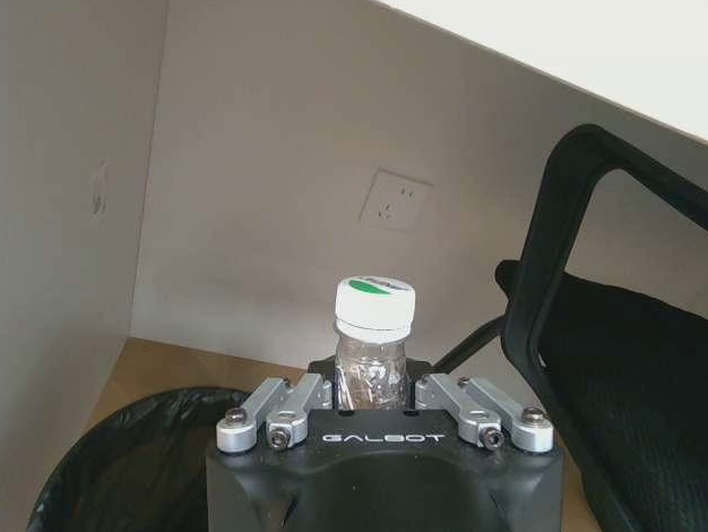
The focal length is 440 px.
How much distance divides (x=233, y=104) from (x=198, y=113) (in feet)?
0.17

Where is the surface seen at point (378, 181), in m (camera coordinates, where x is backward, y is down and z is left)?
(-0.702, -0.133, -0.038)

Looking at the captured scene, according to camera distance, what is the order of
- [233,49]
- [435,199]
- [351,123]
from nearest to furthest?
[233,49] < [351,123] < [435,199]

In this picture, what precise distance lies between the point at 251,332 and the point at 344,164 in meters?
0.36

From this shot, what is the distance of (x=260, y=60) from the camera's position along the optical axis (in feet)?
1.94

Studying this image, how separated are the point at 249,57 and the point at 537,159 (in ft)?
1.57

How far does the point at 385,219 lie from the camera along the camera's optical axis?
0.74 metres

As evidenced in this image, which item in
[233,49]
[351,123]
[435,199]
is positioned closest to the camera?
[233,49]

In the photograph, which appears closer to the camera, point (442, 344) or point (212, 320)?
point (212, 320)

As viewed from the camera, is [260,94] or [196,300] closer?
[260,94]

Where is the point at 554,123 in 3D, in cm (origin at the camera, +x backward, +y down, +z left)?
(-71.6, -22.9, -32.3)

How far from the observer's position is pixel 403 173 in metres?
0.70

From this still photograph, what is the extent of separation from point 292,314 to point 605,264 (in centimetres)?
62.4

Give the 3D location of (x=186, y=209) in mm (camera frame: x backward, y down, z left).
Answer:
(-684, -87, 261)

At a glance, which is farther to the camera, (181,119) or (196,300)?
(196,300)

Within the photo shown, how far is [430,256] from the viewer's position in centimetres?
79.6

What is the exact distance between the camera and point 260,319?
812 millimetres

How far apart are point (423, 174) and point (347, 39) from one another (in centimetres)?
23.1

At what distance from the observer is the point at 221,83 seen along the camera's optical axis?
1.958ft

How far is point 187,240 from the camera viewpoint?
0.71 metres

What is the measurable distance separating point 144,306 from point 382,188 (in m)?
0.46

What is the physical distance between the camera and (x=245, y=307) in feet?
2.62

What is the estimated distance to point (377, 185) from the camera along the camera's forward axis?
706mm
